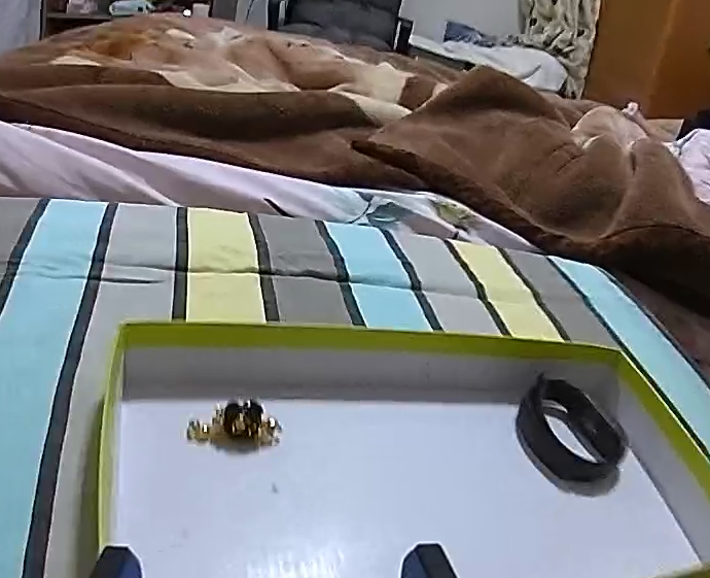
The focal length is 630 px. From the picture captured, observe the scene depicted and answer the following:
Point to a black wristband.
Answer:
(570, 431)

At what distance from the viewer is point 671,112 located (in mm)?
1929

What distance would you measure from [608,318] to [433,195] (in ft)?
0.956

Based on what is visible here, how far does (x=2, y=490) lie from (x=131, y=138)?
558mm

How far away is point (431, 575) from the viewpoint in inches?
3.87

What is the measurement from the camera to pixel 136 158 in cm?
60.4

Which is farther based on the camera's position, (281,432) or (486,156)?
(486,156)

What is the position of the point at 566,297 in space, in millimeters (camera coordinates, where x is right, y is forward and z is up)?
(166, 480, -2)

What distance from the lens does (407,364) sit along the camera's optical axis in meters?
0.316

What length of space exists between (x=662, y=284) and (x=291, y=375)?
535 mm

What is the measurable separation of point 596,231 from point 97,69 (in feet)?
2.165

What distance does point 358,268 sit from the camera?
0.423 metres

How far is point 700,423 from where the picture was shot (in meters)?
0.367

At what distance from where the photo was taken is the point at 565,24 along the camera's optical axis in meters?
2.407

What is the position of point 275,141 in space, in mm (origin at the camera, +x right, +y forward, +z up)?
(-98, 799, 191)

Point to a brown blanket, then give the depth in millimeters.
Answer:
[278,122], 806 millimeters

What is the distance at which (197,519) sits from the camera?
0.718 feet

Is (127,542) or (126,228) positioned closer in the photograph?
(127,542)

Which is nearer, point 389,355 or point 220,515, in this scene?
point 220,515
